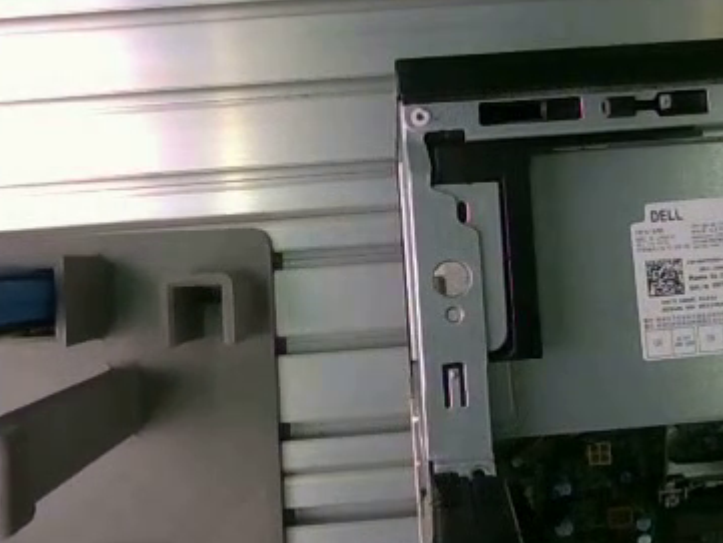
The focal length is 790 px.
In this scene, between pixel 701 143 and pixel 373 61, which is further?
pixel 373 61

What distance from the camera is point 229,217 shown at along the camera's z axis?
0.38 meters

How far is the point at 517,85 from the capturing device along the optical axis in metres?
0.20

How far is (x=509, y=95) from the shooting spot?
0.20 m

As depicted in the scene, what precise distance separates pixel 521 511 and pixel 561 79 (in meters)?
0.22

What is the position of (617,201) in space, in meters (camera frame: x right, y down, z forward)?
(0.070, -0.019, 0.210)

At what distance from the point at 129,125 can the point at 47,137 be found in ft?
0.13

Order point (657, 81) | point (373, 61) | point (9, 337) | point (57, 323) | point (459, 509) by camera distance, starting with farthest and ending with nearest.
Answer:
point (373, 61) → point (57, 323) → point (9, 337) → point (657, 81) → point (459, 509)

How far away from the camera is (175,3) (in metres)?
0.37

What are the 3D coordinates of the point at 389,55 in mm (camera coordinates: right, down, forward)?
(14, -103, 370)

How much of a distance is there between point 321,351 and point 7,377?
0.470 feet

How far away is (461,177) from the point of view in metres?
0.20

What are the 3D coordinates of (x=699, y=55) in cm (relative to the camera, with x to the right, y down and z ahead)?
(8.9, -5.6, 19.7)

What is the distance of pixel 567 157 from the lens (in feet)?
0.69

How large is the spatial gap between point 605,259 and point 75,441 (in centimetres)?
20.2

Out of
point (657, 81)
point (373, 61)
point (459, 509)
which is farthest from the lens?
point (373, 61)

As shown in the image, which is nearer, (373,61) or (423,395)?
(423,395)

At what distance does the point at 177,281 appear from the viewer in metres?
0.33

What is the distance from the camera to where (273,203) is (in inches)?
14.79

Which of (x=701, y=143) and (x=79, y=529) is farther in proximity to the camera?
(x=79, y=529)

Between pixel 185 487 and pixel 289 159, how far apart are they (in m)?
0.16

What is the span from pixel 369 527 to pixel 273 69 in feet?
0.72

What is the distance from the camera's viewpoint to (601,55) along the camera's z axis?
0.20 meters
